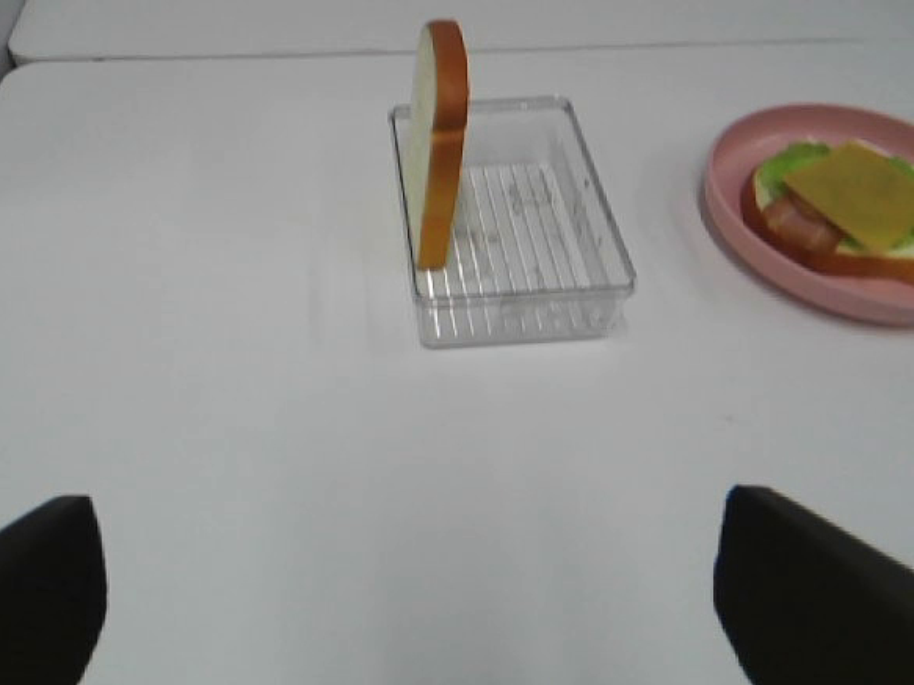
Query: Tell me if the bread slice at column 431, row 160 is further right than the fingers. Yes or no?
Result: yes
Query: Homework: in the wrist camera image, how far above or below the gripper axis is the bread slice at column 431, row 160?
Result: up: 1.0 cm
Query: Is the bread slice at column 431, row 160 still farther away than 60 cm along the line the tool tip is pointing? Yes or no?
Result: no
